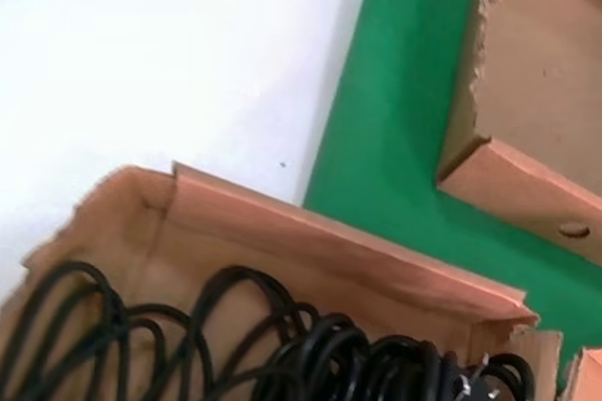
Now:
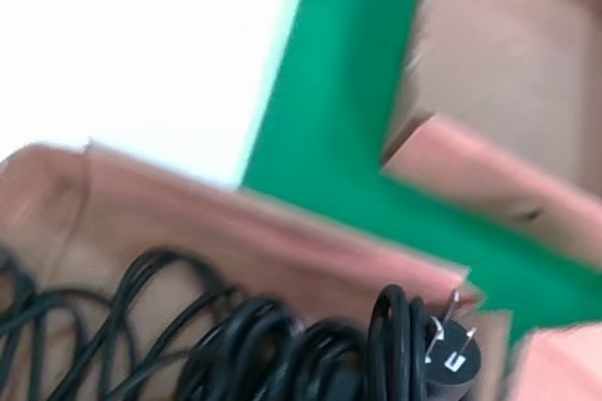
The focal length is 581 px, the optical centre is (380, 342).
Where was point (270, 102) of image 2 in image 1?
[331, 124]
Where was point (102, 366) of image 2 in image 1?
[181, 382]
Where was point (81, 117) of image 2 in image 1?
[156, 139]
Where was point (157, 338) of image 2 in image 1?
[229, 353]
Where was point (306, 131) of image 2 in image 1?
[365, 152]
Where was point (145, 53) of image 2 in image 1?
[214, 77]
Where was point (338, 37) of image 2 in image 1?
[394, 59]
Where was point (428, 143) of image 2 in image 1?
[483, 167]
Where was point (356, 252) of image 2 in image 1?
[421, 274]
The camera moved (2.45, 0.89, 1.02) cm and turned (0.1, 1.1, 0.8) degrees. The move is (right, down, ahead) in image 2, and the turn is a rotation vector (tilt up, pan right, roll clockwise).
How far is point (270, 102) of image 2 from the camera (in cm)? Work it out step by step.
Match in image 1: (331, 124)
Lens distortion: small
Without the rotation = (331, 124) rotated by (-0.1, -1.1, -0.8) degrees = (317, 126)
Disparity in x = 317 - 270 = 47 px
Pixels from centre = 317 - 380 = -63 px
Depth = (focal length × move right - pixels from centre × move ahead) / disparity = (581 × 2.45 - (-63) × 1.02) / 47 = (1423.45 - (-64.26)) / 47 = 1487.71 / 47 = 31.7 cm
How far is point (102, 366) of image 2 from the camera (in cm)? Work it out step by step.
Match in image 1: (181, 382)
Lens distortion: small
Without the rotation = (181, 382) rotated by (-0.1, -1.1, -0.8) degrees = (169, 386)
Disparity in x = 169 - 102 = 67 px
Pixels from centre = 169 - 380 = -211 px
Depth = (focal length × move right - pixels from centre × move ahead) / disparity = (581 × 2.45 - (-211) × 1.02) / 67 = (1423.45 - (-215.22)) / 67 = 1638.67 / 67 = 24.5 cm
